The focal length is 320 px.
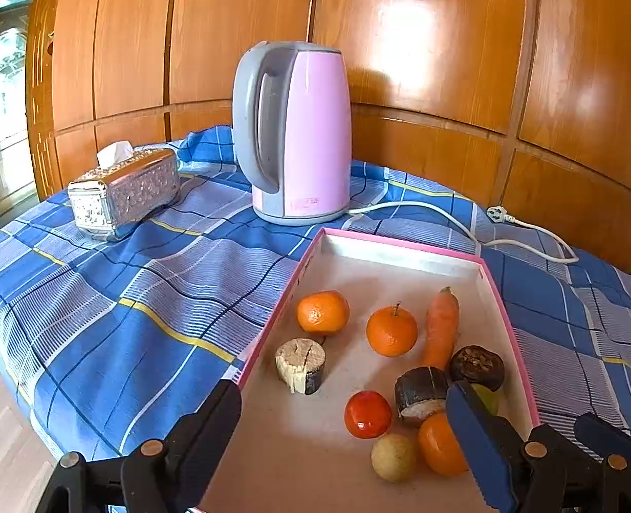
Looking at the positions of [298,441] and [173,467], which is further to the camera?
[298,441]

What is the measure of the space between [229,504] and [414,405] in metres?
0.120

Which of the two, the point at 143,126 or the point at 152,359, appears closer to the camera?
the point at 152,359

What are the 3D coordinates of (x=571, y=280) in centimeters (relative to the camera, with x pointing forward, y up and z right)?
(35.7, -2.3, 38.2)

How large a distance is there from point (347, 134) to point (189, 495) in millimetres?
410

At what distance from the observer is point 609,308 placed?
30.0 centimetres

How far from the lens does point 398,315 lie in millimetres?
216

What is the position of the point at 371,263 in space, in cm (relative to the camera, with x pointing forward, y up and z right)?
(33.7, -0.7, 6.0)

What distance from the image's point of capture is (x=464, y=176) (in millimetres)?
512

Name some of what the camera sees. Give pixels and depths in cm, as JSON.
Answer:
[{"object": "pink electric kettle", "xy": [305, 135], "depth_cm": 35.9}, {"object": "red tomato", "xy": [368, 414], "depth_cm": 15.9}, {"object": "long carrot", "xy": [442, 326], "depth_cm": 22.4}, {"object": "pink-rimmed shallow cardboard tray", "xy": [475, 312], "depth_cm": 27.4}]

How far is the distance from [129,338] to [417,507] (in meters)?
0.243

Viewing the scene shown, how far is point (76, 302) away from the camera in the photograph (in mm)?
269

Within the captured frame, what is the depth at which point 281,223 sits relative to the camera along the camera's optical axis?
0.414 metres

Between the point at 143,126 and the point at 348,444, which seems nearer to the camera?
the point at 348,444

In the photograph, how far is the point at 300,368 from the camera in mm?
183

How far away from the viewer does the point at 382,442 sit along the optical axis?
14.4 cm

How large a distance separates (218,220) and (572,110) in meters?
0.616

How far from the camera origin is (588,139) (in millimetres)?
373
